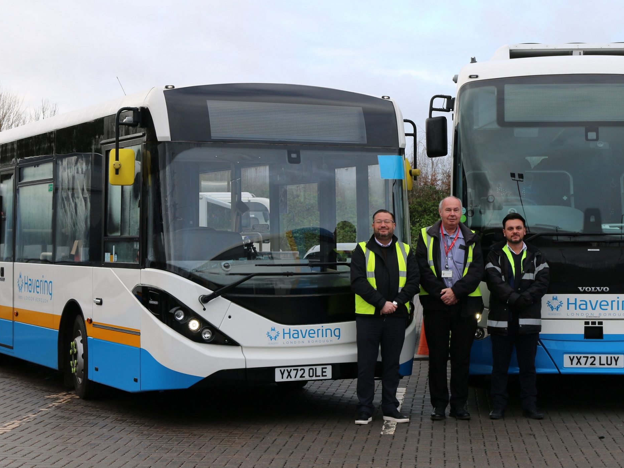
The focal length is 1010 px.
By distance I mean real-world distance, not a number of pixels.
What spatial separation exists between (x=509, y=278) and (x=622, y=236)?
3.47 ft

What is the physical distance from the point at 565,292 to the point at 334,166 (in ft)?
7.60

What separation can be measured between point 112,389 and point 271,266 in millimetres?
2975

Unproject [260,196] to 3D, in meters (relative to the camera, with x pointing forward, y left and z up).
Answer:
(8.47, 0.43, 0.31)

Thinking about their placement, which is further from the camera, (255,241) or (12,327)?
(12,327)

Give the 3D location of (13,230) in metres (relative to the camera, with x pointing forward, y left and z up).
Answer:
(11.75, 3.43, 0.04)

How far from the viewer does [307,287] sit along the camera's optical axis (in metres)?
8.51

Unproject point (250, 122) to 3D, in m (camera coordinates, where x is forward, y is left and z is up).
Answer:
(8.63, 0.52, 0.95)

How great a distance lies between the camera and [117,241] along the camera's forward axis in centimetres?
898

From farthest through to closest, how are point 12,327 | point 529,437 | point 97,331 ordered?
point 12,327, point 97,331, point 529,437

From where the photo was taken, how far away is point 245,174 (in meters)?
8.49

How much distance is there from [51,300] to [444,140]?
436 cm

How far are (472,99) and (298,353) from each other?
2.88 metres

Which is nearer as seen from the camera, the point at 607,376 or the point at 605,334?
the point at 605,334

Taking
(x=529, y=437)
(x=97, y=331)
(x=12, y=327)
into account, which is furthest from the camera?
(x=12, y=327)

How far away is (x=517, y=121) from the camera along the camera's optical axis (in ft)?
29.9

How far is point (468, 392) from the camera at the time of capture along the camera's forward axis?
34.4 feet

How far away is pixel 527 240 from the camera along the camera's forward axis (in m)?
8.83

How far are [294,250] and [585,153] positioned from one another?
9.12ft

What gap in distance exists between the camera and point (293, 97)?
8.90 m

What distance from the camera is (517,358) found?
8806mm

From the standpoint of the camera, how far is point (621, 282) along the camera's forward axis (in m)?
8.71
